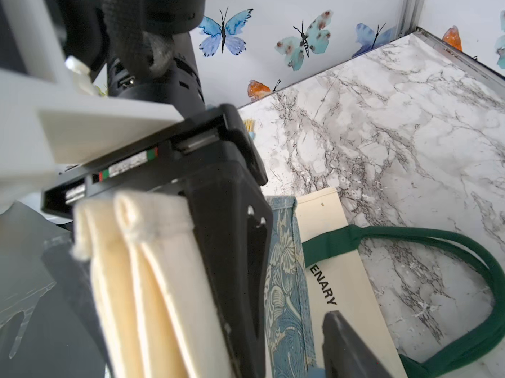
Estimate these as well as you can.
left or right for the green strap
Right.
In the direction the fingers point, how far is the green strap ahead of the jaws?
9.8 in.
